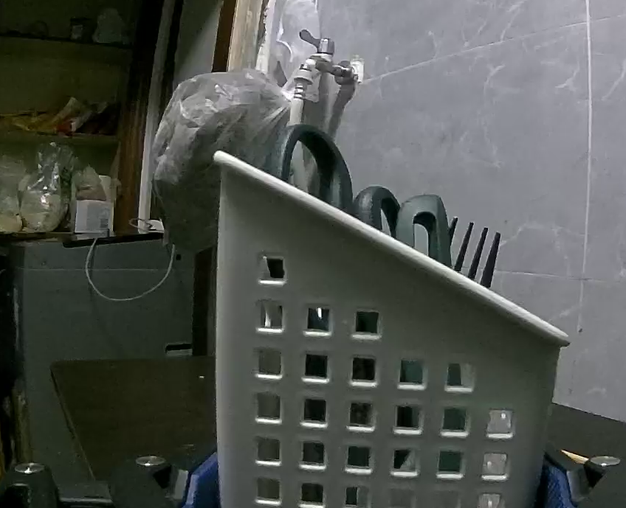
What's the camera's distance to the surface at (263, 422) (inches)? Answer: 4.2 inches.
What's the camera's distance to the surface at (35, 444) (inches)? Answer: 45.0 inches.
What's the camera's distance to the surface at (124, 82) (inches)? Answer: 81.3 inches.
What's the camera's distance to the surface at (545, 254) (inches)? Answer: 23.4 inches.
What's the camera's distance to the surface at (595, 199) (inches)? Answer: 21.3 inches.
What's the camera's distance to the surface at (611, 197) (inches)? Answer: 20.7 inches.
